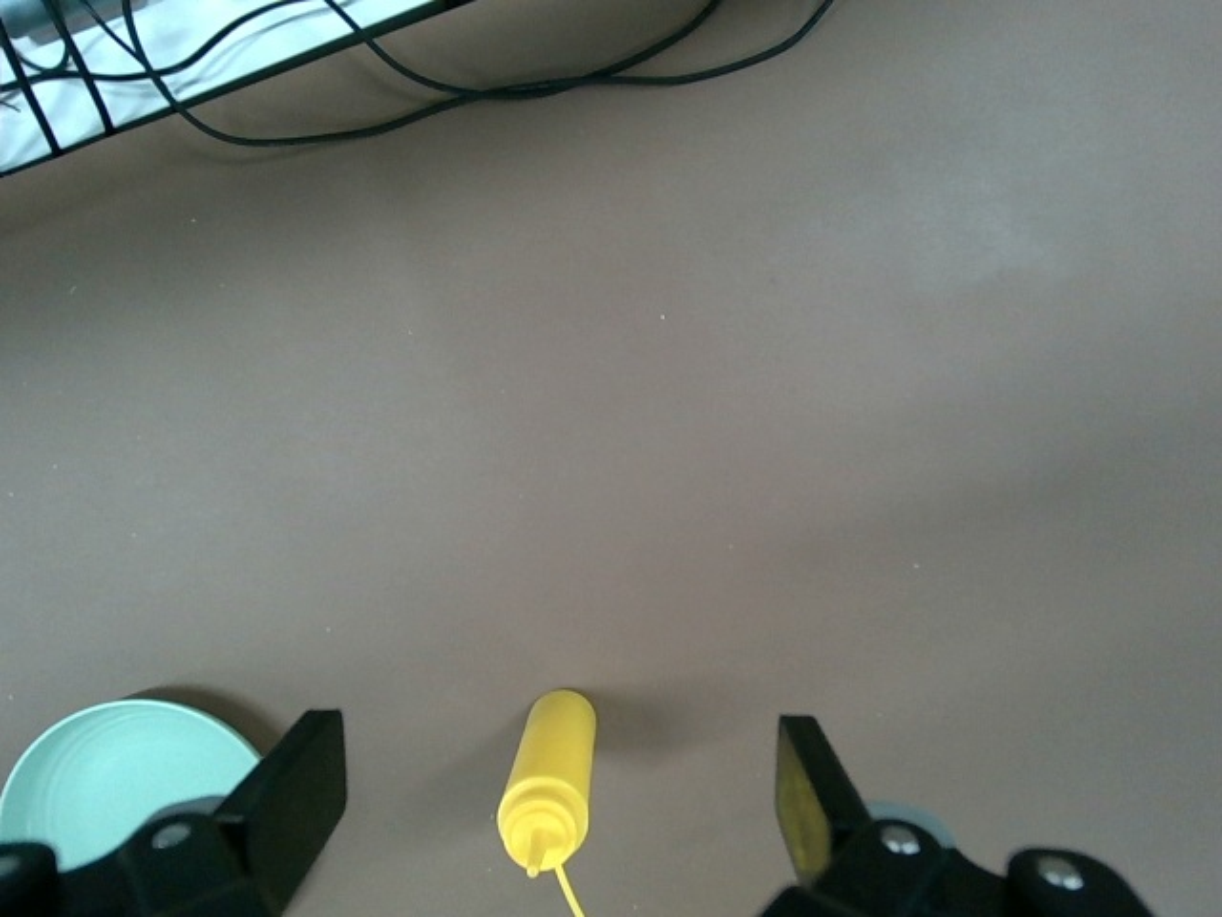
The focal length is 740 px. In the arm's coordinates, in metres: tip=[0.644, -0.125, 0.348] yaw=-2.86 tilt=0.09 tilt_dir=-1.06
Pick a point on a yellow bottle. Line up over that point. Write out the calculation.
Yellow bottle: at (545, 803)
Where the gripper would land: (606, 535)
Gap right in the picture ≈ -0.029 m
Gap up in the picture ≈ -0.117 m
Picture right, in the arm's axes = (cos(yaw), sin(yaw)) = (cos(-2.86), sin(-2.86)) = (-0.961, -0.278)
Picture up, in the arm's axes = (-sin(yaw), cos(yaw)) = (0.278, -0.961)
Move = gap right * picture right + gap up * picture up = -0.029 * (-0.961, -0.278) + (-0.117) * (0.278, -0.961) = (-0.005, 0.120) m
Target = tip + move = (0.644, -0.125) + (-0.005, 0.120) = (0.639, -0.005) m
Distance to move = sqrt((-0.005)^2 + 0.120^2) = 0.120 m
Lined up before the move (within 0.02 m)? 0.120 >= 0.02, so no
